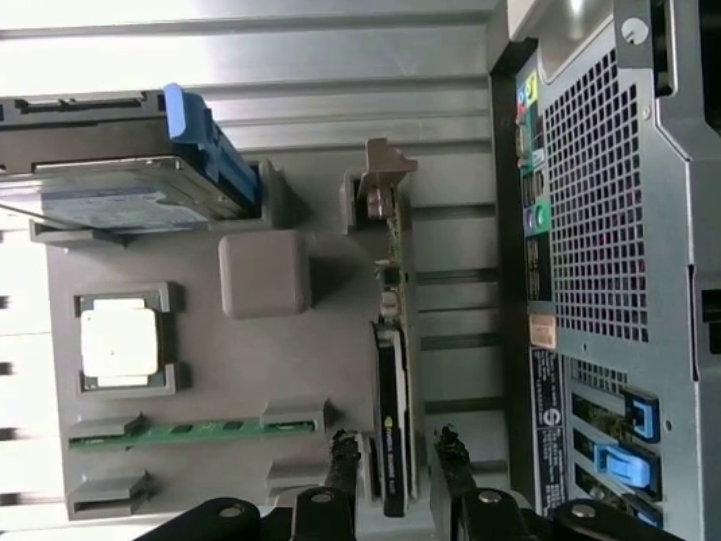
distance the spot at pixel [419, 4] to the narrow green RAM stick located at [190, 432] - 287 millimeters.
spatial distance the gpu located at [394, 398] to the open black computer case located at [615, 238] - 116 millimeters.
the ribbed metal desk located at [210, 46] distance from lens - 329 millimeters.
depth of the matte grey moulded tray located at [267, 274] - 179 millimeters.
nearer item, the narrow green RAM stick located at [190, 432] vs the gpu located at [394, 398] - The gpu.
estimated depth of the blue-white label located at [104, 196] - 210 millimeters.
